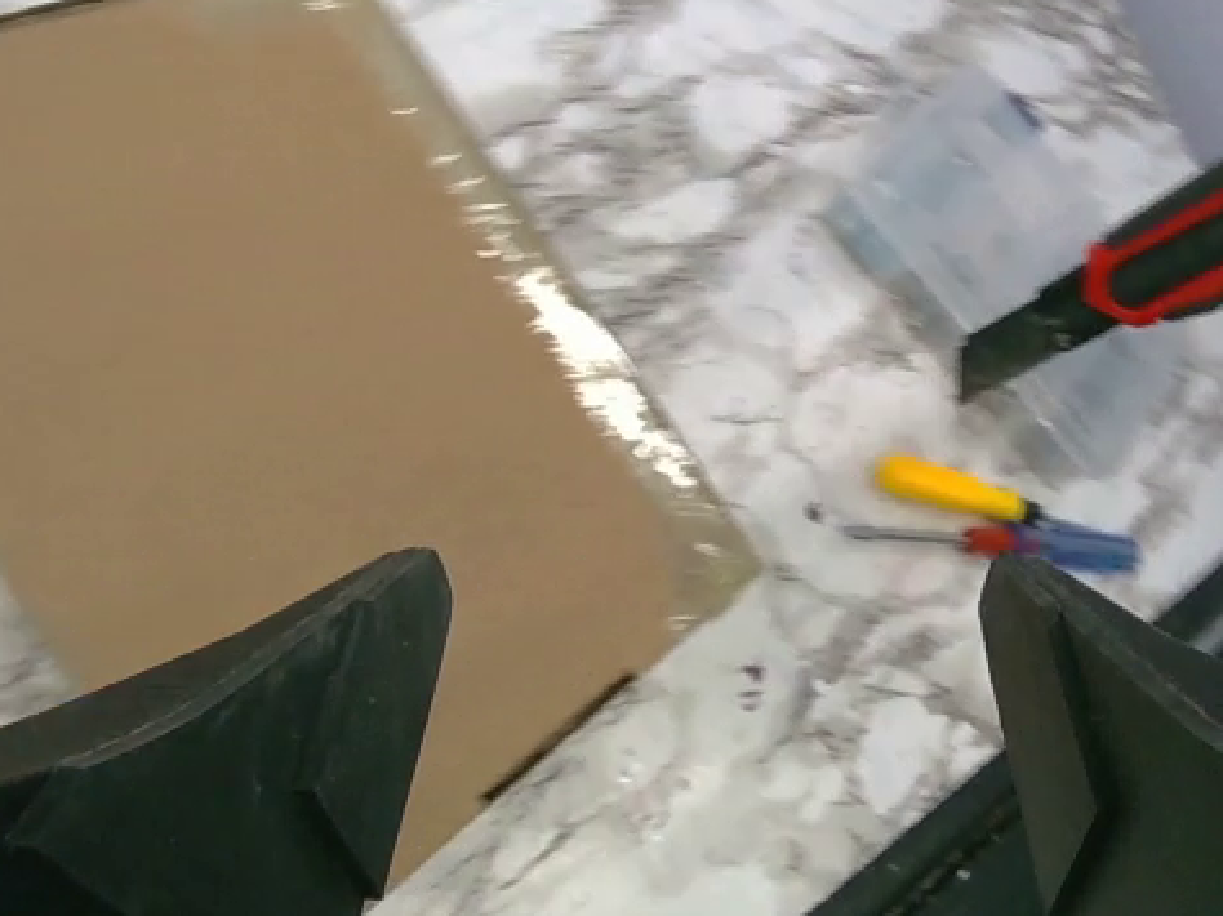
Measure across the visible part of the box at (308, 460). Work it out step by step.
Physical size ≈ 25.5 cm
Edges: (0, 20), (523, 767)
Apparent size = sqrt((523 - 0)^2 + (767 - 20)^2) = 912 px
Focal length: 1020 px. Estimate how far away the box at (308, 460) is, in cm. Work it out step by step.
Depth = focal length * physical size / apparent size = 1020 * 25.5 / 912 = 28.5 cm
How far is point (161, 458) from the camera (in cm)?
26.9
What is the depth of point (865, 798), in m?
0.431
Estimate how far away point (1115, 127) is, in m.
0.685
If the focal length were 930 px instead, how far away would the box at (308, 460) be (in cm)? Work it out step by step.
Depth = focal length * physical size / apparent size = 930 * 25.5 / 912 = 26.0 cm
